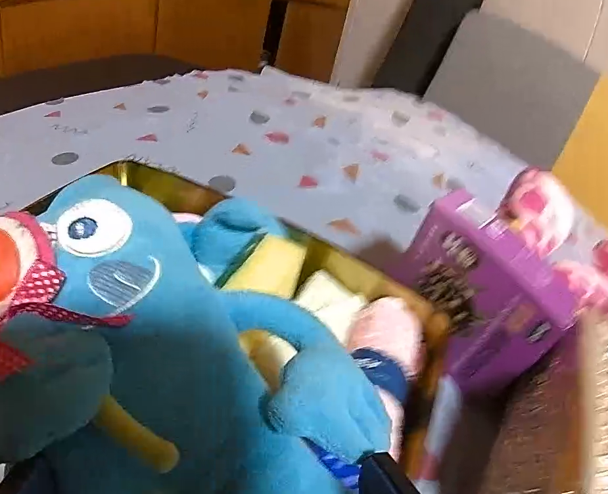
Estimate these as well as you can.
Is the surface at column 459, row 224 more distant from the camera than 400 mm? Format: JSON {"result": false}
Could you check if the surface at column 140, row 395 is closer to the camera than 40 mm? Format: JSON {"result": false}
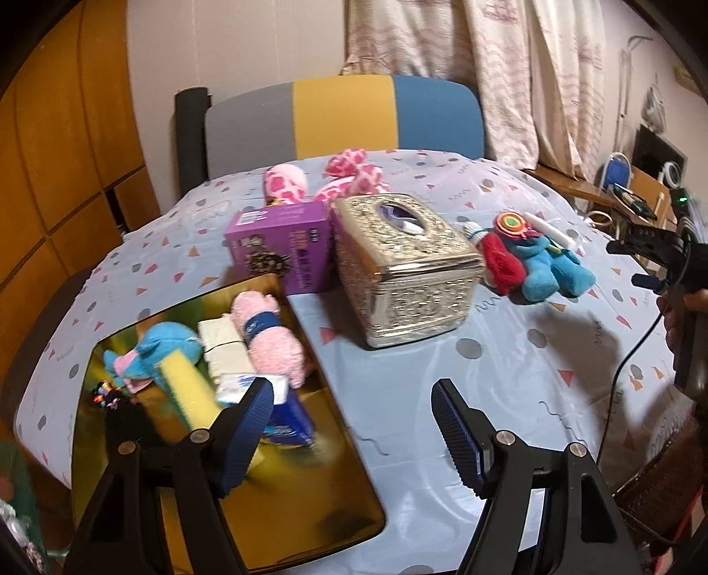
Is the surface at column 350, row 205 more distant from the camera than 430 mm? Format: JSON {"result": false}
Could you check if the surface at column 446, row 415 is closer to the camera than 58 mm? Format: JSON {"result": false}
